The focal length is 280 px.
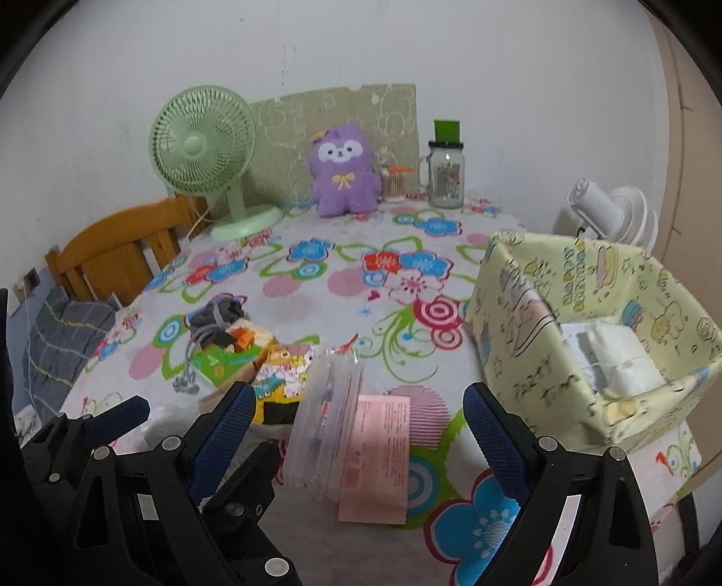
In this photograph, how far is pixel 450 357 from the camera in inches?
8.99

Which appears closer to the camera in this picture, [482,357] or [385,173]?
[482,357]

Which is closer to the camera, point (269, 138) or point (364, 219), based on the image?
point (364, 219)

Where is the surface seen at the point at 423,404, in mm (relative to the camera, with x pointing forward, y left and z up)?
(196, -48, -72)

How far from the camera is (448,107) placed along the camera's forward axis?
20.28 inches

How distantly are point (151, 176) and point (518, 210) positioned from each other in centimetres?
106.0

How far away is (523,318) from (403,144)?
603mm

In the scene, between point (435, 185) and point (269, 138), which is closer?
point (435, 185)

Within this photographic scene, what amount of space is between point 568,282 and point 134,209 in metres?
0.979

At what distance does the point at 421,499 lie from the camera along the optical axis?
0.138 m

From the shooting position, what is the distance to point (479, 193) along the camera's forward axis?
633 millimetres

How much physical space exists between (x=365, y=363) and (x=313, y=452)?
0.101 m

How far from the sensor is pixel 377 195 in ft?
2.001

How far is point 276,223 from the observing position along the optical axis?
56.0 cm

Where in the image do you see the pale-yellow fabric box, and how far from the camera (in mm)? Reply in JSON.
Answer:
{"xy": [587, 316], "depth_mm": 208}

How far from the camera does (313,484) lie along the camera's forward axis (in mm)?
136

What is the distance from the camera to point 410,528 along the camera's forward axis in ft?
0.405

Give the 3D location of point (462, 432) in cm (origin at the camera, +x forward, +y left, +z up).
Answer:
(17.1, -7.2, -8.6)
